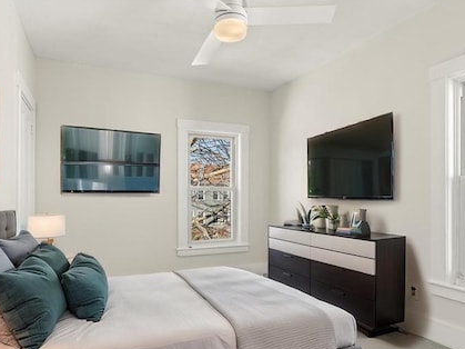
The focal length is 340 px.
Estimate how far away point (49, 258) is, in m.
2.104
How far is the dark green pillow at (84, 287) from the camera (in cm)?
183.1
